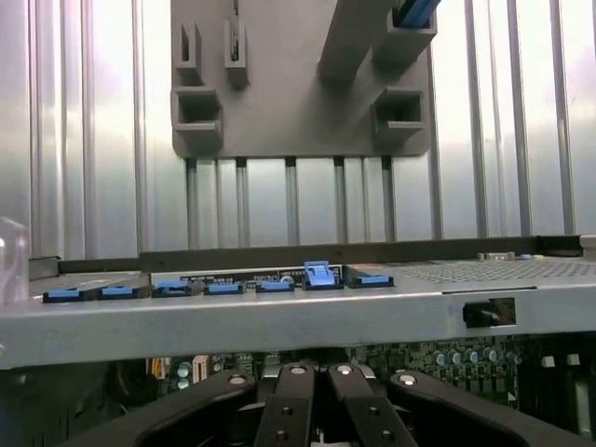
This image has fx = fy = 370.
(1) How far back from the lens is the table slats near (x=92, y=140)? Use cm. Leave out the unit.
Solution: 28.6
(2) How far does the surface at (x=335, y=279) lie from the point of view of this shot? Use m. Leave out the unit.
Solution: 0.154
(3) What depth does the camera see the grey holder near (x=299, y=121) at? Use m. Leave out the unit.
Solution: 0.293
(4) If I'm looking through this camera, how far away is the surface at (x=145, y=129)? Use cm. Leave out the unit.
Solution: 28.9
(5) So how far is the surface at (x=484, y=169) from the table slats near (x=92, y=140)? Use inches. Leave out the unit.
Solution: 12.7
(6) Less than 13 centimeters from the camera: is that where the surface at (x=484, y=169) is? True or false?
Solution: False
